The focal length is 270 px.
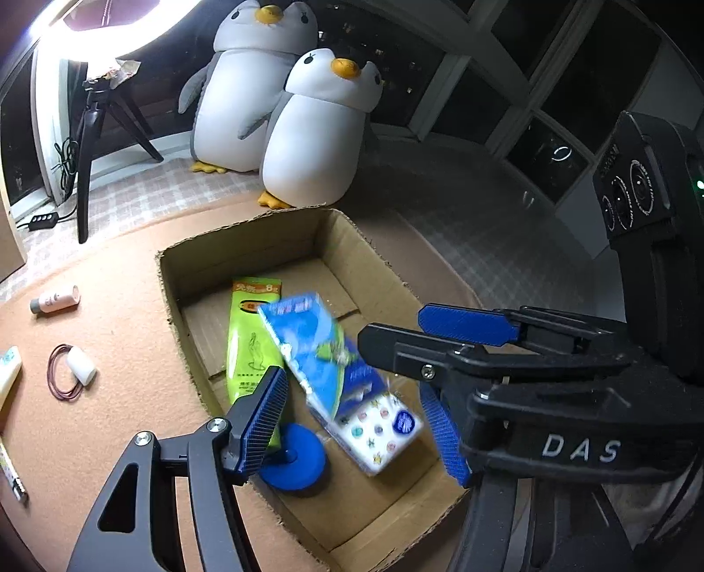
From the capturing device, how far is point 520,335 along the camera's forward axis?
0.414 feet

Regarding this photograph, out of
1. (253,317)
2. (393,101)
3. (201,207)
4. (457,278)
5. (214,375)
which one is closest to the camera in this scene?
(214,375)

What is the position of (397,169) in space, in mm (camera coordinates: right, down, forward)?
(91, -277, 522)

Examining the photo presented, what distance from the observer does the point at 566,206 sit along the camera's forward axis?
0.993 meters

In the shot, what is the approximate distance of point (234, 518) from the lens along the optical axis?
43 mm

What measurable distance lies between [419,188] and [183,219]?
430 mm

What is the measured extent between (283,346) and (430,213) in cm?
37.7

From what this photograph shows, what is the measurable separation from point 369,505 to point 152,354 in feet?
0.703

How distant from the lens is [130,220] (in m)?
0.238

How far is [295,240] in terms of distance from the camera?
0.259 m

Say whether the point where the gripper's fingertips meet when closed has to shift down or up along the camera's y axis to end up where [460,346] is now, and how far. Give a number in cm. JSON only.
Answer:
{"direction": "up", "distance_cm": 1.9}

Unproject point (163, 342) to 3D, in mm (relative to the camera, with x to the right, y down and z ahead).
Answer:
(-161, 36, 187)

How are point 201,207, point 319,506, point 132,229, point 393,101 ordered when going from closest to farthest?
point 319,506
point 132,229
point 201,207
point 393,101

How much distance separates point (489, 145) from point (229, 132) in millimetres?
1353

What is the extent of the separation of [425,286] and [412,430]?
0.197 meters

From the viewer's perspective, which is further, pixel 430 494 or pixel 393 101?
pixel 393 101

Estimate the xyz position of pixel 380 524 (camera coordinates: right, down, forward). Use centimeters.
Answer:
(2.0, 16.9, 15.2)

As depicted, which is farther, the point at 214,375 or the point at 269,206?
the point at 269,206

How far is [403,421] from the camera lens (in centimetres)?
18.1

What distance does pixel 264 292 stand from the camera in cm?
23.2

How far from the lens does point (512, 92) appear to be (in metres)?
0.787

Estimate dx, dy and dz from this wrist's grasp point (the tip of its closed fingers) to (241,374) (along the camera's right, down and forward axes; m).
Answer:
(-0.078, 0.017, 0.042)

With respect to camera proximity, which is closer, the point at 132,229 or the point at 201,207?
the point at 132,229

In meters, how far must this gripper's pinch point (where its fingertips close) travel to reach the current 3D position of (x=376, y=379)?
0.074

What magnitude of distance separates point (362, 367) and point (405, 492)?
116 mm

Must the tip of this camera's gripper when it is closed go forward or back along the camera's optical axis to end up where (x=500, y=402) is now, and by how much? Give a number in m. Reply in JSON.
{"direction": "back", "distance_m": 0.077}

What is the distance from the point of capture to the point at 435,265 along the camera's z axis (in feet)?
1.200
